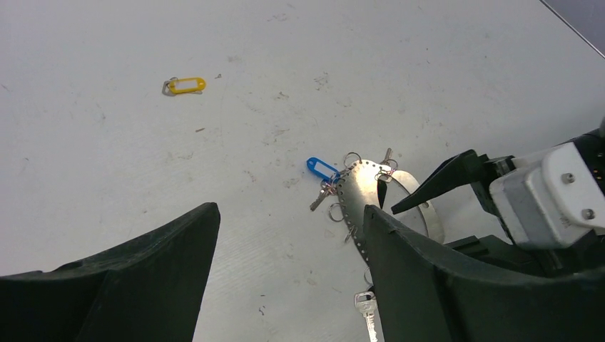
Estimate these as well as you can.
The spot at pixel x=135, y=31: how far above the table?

Approx. 0.0 centimeters

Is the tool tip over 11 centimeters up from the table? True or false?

True

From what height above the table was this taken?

Approx. 36.4 centimeters

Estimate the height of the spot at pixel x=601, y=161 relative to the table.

Approx. 20.1 centimeters

